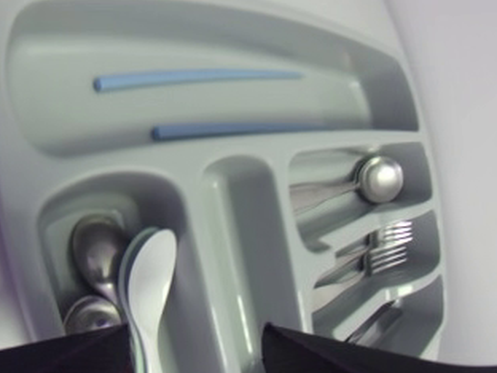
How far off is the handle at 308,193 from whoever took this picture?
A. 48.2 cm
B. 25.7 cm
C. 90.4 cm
B. 25.7 cm
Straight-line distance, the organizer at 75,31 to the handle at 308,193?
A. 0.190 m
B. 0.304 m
A. 0.190 m
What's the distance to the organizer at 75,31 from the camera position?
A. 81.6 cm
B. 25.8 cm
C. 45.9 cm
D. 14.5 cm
D. 14.5 cm
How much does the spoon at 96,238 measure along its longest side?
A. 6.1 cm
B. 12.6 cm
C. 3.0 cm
C. 3.0 cm
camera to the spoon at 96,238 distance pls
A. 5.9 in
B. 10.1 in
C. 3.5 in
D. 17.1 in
A. 5.9 in
